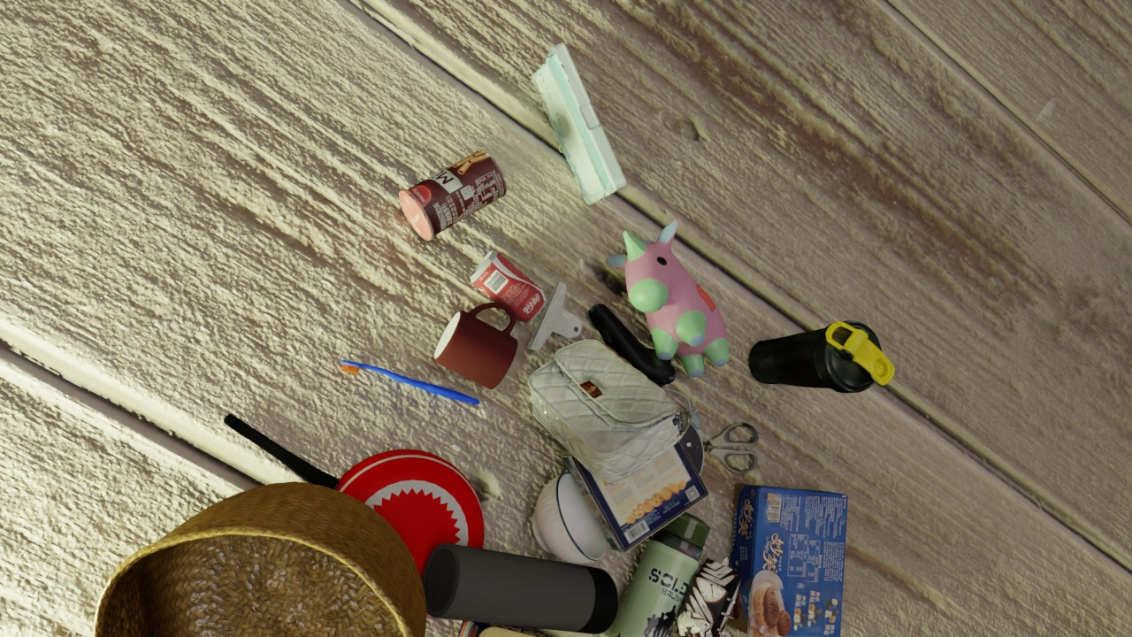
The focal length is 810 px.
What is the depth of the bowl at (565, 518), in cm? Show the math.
Edge pixels: (547, 482), (591, 564)
Physical span across the view ≈ 11.9 cm
Apparent span = √((591 − 547)² + (564 − 482)²) = 93 px
Distance = focal length × physical span / apparent span = 810 × 11.9 / 93 = 103.6 cm
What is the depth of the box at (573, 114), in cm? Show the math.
Edge pixels: (548, 53), (611, 194)
Physical span across the view ≈ 20.4 cm
Apparent span = √((611 − 548)² + (194 − 53)²) = 154 px
Distance = focal length × physical span / apparent span = 810 × 20.4 / 154 = 107.3 cm
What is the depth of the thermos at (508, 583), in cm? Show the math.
Edge pixels: (422, 579), (618, 601)
Physical span across the view ≈ 24.0 cm
Apparent span = √((618 − 422)² + (601 − 579)²) = 197 px
Distance = focal length × physical span / apparent span = 810 × 24.0 / 197 = 98.7 cm
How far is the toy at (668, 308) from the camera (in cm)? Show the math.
Edge pixels: (626, 231), (696, 376)
Physical span across the view ≈ 22.4 cm
Apparent span = √((696 − 626)² + (376 − 231)²) = 161 px
Distance = focal length × physical span / apparent span = 810 × 22.4 / 161 = 112.7 cm
